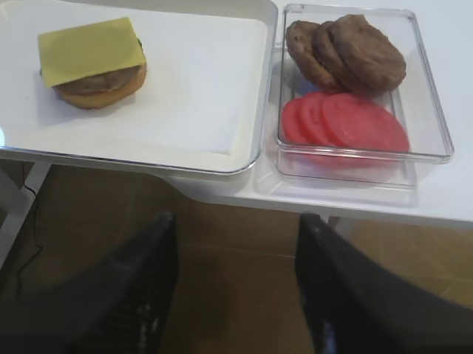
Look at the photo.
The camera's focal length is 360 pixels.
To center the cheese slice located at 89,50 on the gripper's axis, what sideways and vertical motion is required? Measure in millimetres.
141 millimetres to the left and 43 millimetres up
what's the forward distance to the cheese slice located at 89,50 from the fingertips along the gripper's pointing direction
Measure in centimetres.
around 25.9 centimetres
